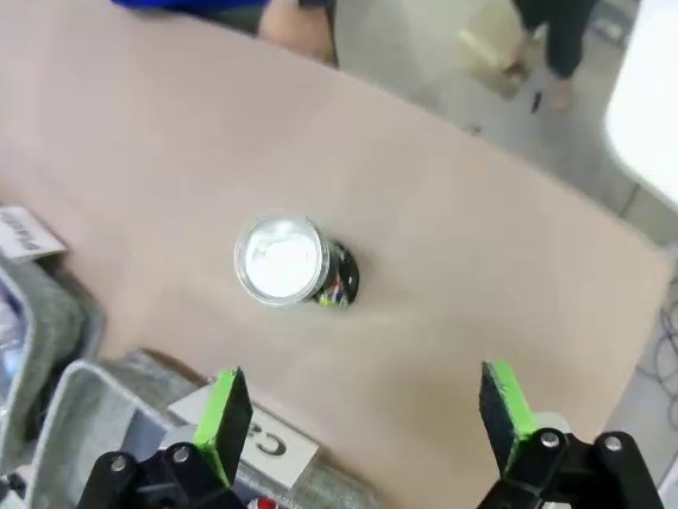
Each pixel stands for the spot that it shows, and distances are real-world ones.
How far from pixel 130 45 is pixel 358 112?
30.5cm

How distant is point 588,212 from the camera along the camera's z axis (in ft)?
1.11

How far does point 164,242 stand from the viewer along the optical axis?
391 mm

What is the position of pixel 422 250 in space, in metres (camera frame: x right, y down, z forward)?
(0.070, -0.004, 0.354)

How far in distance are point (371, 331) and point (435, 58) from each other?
3.990ft

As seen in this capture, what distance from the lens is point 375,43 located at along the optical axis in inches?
52.62

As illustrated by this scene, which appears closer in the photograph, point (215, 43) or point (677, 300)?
point (215, 43)

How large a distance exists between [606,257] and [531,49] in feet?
4.07

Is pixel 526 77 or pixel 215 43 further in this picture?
pixel 526 77

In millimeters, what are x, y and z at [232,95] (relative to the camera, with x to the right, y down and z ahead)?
(-107, -159, 404)

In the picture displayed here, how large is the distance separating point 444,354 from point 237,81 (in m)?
0.33

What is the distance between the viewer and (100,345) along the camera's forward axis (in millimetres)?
387

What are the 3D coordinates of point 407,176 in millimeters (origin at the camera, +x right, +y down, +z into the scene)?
(59, -68, 366)

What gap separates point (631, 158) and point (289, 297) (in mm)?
350

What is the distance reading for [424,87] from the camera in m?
1.29

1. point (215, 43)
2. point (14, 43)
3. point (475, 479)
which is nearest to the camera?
point (475, 479)

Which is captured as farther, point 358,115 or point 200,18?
point 200,18

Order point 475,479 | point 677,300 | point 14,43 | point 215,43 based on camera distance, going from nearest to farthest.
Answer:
point 475,479
point 215,43
point 14,43
point 677,300

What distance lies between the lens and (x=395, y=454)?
332mm

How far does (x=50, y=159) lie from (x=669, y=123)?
701 mm

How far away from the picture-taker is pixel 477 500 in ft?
1.03

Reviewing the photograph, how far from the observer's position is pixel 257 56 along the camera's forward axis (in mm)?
408

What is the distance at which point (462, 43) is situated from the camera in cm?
129.2
